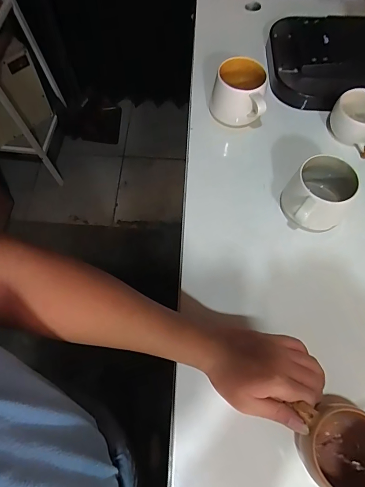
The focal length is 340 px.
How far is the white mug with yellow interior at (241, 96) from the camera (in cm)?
55.1
